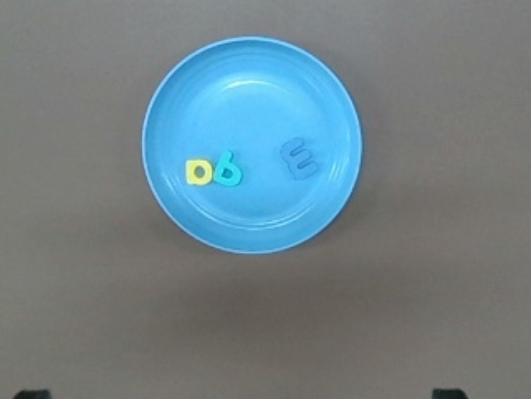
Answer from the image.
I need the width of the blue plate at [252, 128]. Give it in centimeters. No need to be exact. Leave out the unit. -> 20
